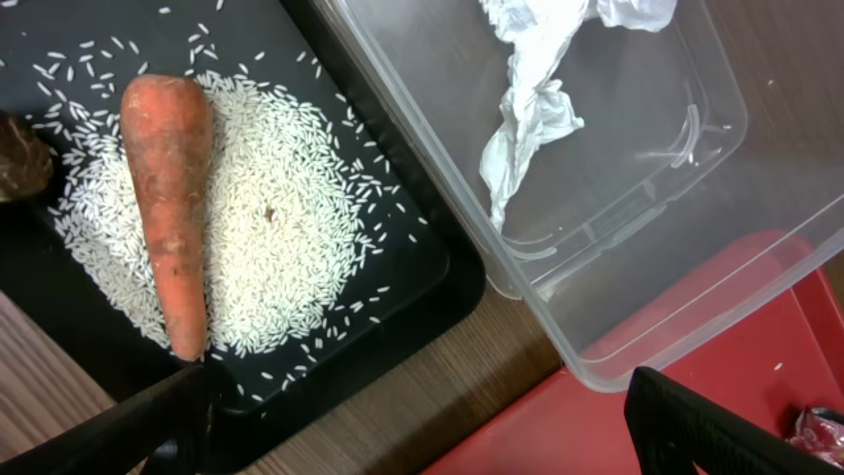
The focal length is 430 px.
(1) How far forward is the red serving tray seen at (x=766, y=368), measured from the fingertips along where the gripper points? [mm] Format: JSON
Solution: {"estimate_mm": 166}
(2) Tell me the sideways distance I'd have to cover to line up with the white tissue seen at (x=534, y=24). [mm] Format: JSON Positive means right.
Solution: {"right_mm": 54}
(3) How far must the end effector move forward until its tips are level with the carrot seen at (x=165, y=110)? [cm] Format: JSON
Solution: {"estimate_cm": 11.9}
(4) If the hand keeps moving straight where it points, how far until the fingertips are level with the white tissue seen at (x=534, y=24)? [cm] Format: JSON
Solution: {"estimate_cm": 15.9}
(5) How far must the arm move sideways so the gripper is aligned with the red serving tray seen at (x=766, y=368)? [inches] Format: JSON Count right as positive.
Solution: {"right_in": 9.9}
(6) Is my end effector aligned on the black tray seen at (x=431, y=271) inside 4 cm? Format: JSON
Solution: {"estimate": false}
